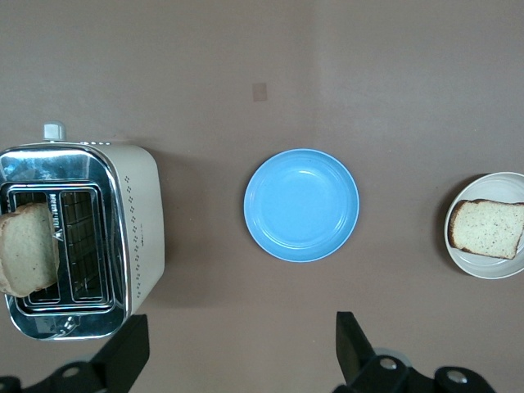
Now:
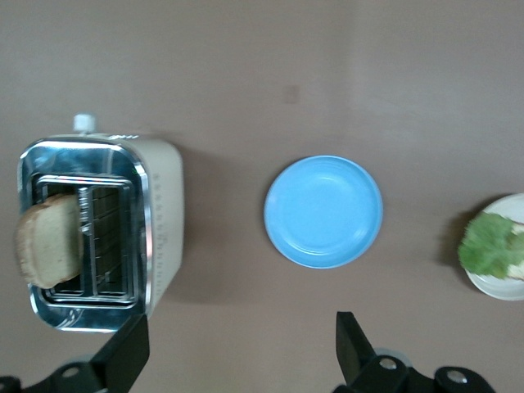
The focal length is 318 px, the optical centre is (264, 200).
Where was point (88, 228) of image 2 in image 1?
[60, 233]
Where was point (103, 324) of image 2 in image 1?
[84, 331]
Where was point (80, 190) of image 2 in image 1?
[50, 196]
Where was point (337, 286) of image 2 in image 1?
[323, 279]
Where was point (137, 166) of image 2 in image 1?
[106, 169]
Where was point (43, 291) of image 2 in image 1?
[20, 300]
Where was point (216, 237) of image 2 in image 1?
[198, 239]
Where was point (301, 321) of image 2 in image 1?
[290, 317]
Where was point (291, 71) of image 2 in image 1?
[259, 69]
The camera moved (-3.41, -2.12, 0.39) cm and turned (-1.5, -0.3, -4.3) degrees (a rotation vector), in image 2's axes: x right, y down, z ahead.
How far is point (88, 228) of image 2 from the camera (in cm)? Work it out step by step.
Match in image 1: (60, 233)
Lens distortion: small
With the camera's turn undone = (60, 233) rotated by (1.5, 0.3, 4.3) degrees = (61, 209)
Shift in x = 61 - 88 = -27 px
Pixels from centre = 61 - 264 = -203 px
Depth = (focal length · move right - pixels from centre · move ahead) / shift = (318 · (-3.41) - (-203) · 0.39) / (-27) = (-1084.38 - (-79.17)) / (-27) = -1005.21 / (-27) = 37.2 cm
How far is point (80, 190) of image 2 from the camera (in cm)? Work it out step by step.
Match in image 1: (50, 196)
Lens distortion: small
With the camera's turn undone = (50, 196) rotated by (1.5, 0.3, 4.3) degrees = (53, 172)
Shift in x = 53 - 80 = -27 px
Pixels from centre = 53 - 264 = -211 px
Depth = (focal length · move right - pixels from centre · move ahead) / shift = (318 · (-3.41) - (-211) · 0.39) / (-27) = (-1084.38 - (-82.29)) / (-27) = -1002.09 / (-27) = 37.1 cm
